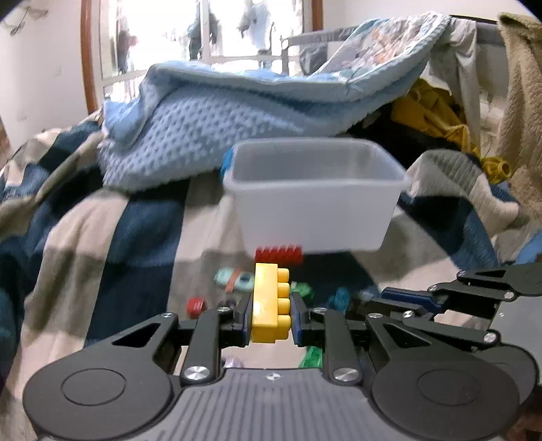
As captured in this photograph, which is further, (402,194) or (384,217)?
(402,194)

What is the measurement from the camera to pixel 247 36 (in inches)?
84.10

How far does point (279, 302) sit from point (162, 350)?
82 mm

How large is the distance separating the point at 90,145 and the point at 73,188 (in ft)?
0.45

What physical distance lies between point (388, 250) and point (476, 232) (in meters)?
0.17

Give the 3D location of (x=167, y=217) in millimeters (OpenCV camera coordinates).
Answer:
(-190, -43, 437)

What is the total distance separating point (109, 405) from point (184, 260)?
1.230 feet

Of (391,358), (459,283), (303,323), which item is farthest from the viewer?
(459,283)

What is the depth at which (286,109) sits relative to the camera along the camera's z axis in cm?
48.8

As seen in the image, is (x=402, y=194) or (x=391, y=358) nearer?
(x=391, y=358)

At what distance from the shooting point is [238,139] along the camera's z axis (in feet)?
1.53

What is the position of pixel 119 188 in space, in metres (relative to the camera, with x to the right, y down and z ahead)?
(-0.302, -0.105, 0.434)

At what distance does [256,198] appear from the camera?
33.0cm

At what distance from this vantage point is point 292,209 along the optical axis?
34.6cm

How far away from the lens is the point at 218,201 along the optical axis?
0.50 metres

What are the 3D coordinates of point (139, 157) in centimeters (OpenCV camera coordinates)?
(-24.8, -15.6, 41.2)

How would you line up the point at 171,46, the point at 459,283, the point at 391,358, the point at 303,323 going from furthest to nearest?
the point at 171,46 > the point at 459,283 > the point at 303,323 > the point at 391,358

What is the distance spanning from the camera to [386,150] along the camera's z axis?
1.895 feet

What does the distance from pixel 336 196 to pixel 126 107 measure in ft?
1.78

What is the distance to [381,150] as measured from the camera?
412 millimetres

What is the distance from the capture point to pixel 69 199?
447mm

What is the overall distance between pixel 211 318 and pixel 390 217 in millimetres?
351

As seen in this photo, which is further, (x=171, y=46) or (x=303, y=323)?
(x=171, y=46)
